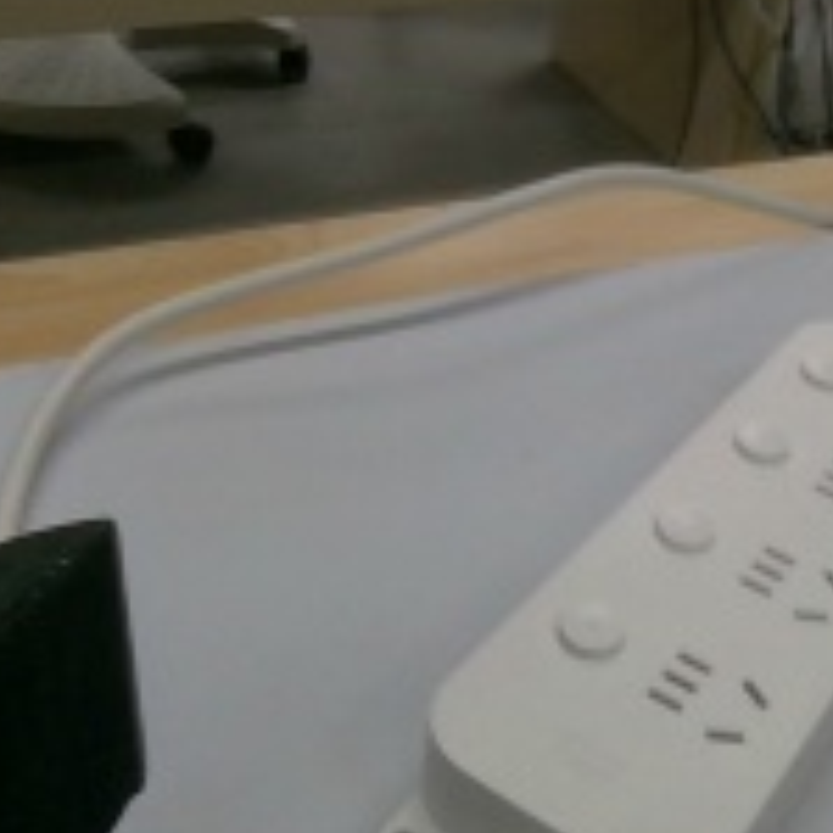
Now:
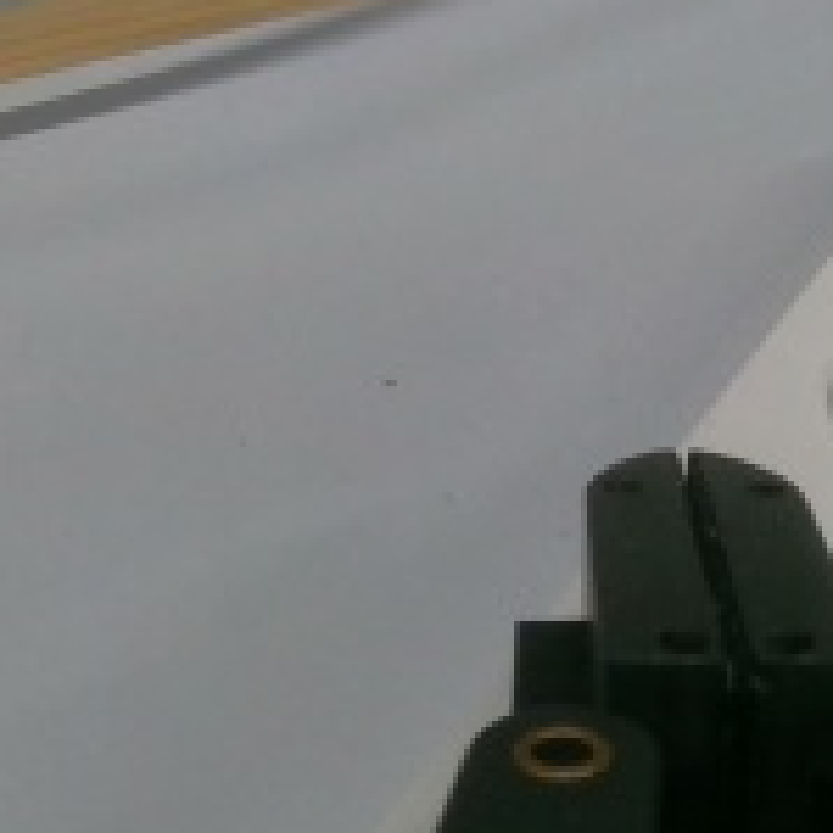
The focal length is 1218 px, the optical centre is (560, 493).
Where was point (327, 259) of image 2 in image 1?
[491, 403]
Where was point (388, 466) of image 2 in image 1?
[531, 489]
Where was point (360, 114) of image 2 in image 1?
[500, 339]
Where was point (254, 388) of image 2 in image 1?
[463, 455]
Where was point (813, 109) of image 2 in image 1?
[732, 345]
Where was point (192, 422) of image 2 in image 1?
[436, 467]
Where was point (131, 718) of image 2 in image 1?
[427, 576]
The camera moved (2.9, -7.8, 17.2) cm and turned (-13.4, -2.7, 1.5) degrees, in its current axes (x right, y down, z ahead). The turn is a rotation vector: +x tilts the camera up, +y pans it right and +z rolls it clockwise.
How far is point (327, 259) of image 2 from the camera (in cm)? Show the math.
Same point in image 1: (491, 403)
Lens distortion: small
Without the rotation = (491, 403) rotated by (13.4, 2.7, -1.5) degrees = (541, 108)
Shift in x = 541 - 327 = 214 px
Pixels from centre = 541 - 560 = -19 px
Depth = (focal length × move right - pixels from centre × move ahead) / shift = (1218 × 2.9 - (-19) × 17.2) / 214 = (3532.2 - (-326.8)) / 214 = 3859 / 214 = 18.0 cm
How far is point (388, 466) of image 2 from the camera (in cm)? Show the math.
Same point in image 1: (531, 489)
Lens distortion: small
Without the rotation = (531, 489) rotated by (13.4, 2.7, -1.5) degrees = (585, 199)
Shift in y = 199 - 466 = -267 px
Pixels from centre = 199 - 493 = -294 px
Depth = (focal length × move down - pixels from centre × move ahead) / shift = (1218 × (-7.8) - (-294) × 17.2) / (-267) = (-9500.4 - (-5056.8)) / (-267) = -4443.6 / (-267) = 16.6 cm
